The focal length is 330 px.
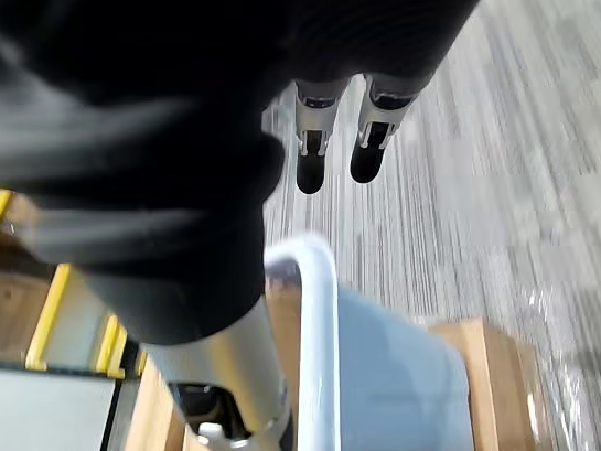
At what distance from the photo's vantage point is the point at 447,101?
0.81 m

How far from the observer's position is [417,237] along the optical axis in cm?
74.5

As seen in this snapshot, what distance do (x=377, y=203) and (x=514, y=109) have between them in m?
0.34

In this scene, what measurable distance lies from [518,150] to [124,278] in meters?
0.73

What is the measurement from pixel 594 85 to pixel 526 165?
153 millimetres

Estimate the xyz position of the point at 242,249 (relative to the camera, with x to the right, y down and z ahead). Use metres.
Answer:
(-0.013, 0.005, 0.071)

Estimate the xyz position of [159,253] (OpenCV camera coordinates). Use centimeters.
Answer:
(-2.6, 0.5, 6.1)

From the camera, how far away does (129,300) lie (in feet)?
0.23

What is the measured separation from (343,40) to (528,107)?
0.73 meters

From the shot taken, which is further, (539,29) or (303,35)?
(539,29)

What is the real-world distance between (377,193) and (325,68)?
0.83m

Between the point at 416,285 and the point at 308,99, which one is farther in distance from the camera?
the point at 416,285

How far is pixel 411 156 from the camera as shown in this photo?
33.04 inches

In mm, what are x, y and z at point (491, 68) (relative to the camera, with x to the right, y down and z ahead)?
(404, -333, 745)

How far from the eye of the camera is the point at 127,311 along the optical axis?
0.07 metres

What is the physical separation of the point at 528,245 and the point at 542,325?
5.14 inches

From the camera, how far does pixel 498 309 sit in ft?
1.85

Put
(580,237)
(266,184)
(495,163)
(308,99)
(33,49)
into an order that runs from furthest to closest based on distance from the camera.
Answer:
1. (495,163)
2. (580,237)
3. (308,99)
4. (266,184)
5. (33,49)

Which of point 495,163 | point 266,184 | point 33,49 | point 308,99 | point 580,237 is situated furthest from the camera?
point 495,163

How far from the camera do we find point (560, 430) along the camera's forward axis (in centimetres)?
44.4

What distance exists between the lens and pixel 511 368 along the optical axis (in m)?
0.50

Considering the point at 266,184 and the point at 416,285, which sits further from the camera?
the point at 416,285

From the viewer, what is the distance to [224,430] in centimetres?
9.1
